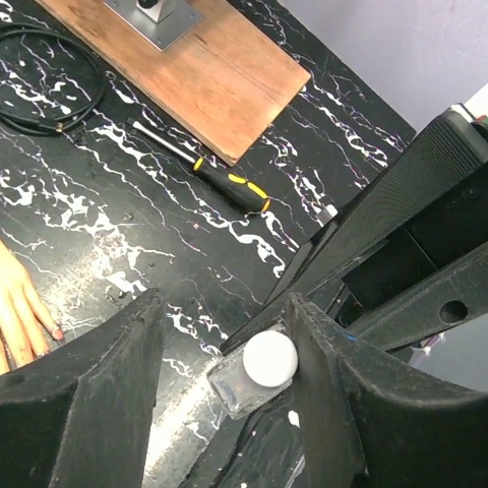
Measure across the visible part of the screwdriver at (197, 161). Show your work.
Physical span ≈ 19.7 cm
Endpoints: (135, 120), (267, 208)
Apparent span = √((267 - 135)² + (208 - 120)²) = 159 px
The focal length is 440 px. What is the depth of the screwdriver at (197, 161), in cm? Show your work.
Depth = focal length · physical span / apparent span = 440 · 19.7 / 159 = 54.5 cm
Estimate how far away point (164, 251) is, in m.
0.51
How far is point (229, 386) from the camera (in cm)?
15.2
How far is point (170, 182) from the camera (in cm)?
53.7
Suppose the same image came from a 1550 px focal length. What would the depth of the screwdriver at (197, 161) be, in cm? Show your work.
Depth = focal length · physical span / apparent span = 1550 · 19.7 / 159 = 192.0 cm
